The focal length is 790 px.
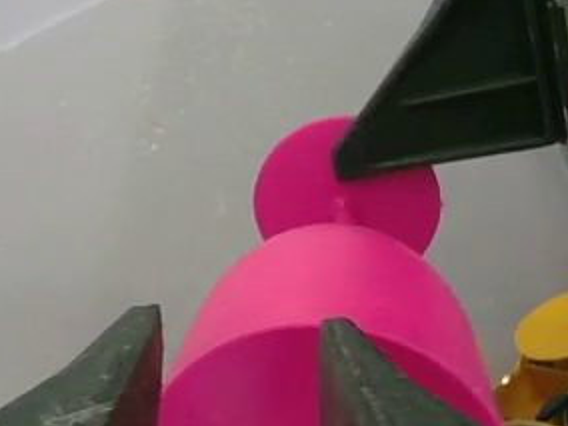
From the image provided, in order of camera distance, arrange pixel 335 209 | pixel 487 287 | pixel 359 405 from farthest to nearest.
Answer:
pixel 487 287, pixel 335 209, pixel 359 405

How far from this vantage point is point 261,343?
16.1 centimetres

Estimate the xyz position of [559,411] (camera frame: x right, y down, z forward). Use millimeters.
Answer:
(258, 186, 741)

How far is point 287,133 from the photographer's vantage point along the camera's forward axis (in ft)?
2.353

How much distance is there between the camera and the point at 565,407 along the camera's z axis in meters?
0.738

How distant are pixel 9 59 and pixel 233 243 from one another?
0.239 m

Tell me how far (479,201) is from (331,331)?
2.435 ft

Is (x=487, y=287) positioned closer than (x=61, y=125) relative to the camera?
No

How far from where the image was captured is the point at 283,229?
0.315m

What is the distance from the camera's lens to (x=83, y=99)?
0.617 metres

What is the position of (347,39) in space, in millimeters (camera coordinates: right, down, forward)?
(59, -165, 754)

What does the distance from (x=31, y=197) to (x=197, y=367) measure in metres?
0.467

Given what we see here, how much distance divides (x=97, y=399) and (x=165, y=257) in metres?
0.561

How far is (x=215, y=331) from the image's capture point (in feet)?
0.566

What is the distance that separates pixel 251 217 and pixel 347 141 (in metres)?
0.403

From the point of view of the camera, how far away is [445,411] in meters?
0.097

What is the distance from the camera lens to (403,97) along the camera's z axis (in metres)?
0.291

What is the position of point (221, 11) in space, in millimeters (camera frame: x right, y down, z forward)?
(-55, -175, 683)

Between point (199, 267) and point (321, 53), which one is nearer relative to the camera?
point (199, 267)

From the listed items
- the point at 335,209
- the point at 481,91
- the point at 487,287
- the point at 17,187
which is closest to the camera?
the point at 481,91

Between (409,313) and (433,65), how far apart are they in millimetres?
139

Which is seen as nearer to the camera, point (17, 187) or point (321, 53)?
point (17, 187)

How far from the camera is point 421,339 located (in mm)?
162
